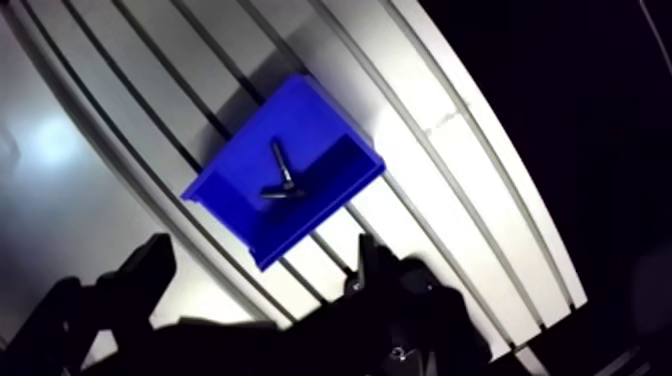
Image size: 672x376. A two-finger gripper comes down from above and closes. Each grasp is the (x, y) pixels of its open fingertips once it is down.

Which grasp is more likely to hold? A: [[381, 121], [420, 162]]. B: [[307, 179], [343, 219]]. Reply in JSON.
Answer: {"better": "B", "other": "misses"}

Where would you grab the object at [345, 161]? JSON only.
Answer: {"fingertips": [[246, 109], [265, 133]]}

